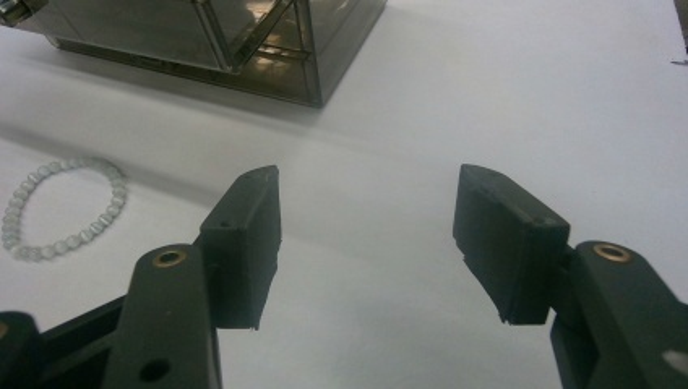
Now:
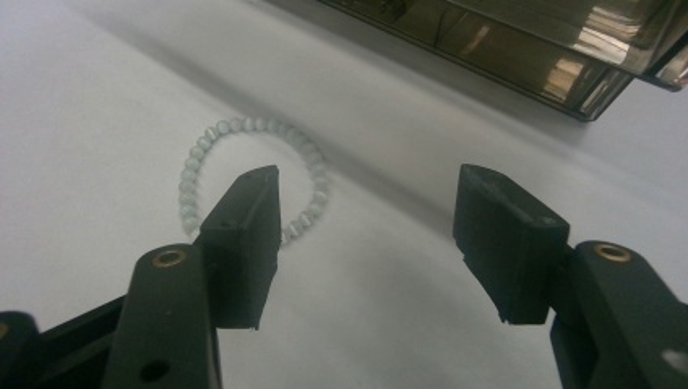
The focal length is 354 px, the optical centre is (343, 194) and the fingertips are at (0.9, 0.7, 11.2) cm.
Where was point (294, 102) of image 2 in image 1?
[104, 142]
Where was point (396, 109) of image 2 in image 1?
[185, 129]
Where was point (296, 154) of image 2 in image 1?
[104, 178]
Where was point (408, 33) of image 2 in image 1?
[196, 74]
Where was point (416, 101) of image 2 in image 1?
[200, 121]
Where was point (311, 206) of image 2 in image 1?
[109, 210]
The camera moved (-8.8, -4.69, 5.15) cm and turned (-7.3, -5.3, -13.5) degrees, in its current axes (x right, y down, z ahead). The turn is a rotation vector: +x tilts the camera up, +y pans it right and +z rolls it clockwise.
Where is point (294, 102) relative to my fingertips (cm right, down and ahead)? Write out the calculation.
Match in image 1: (104, 142)
Lens distortion: small
With the camera's turn undone = (104, 142) rotated by (7.3, 5.3, 13.5) degrees = (164, 49)
Parallax in x = 164 - 294 = -130 px
Pixels from centre = 164 - 343 = -179 px
Depth = (focal length × move right - pixels from centre × move ahead) / parallax = (354 × (-8.8) - (-179) × 5.15) / (-130) = (-3115.2 - (-921.85)) / (-130) = -2193.35 / (-130) = 16.9 cm
Right of the camera = (x - centre x) × depth / focal length = (294 - 343) × 16.9 / 354 = -2.3 cm
Down from the camera = (y - centre y) × depth / focal length = (102 - 194) × 16.9 / 354 = -4.4 cm
From the fingertips = (right, down, depth) - fingertips = (-2.3, -4.4, 16.9) - (0.9, 0.7, 11.2) = (-3.2, -5.1, 5.7) cm
Between the fingers? no
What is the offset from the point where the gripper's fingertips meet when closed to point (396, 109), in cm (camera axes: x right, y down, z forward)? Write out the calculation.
Match in image 1: (185, 129)
Lens distortion: small
With the camera's turn undone = (185, 129) rotated by (7.3, 5.3, 13.5) degrees = (242, 53)
Parallax in x = 242 - 396 = -154 px
Pixels from centre = 242 - 343 = -101 px
Depth = (focal length × move right - pixels from centre × move ahead) / parallax = (354 × (-8.8) - (-101) × 5.15) / (-154) = (-3115.2 - (-520.15)) / (-154) = -2595.05 / (-154) = 16.9 cm
Right of the camera = (x - centre x) × depth / focal length = (396 - 343) × 16.9 / 354 = 2.5 cm
Down from the camera = (y - centre y) × depth / focal length = (109 - 194) × 16.9 / 354 = -4.1 cm
From the fingertips = (right, down, depth) - fingertips = (2.5, -4.1, 16.9) - (0.9, 0.7, 11.2) = (1.6, -4.8, 5.7) cm
Between the fingers? no
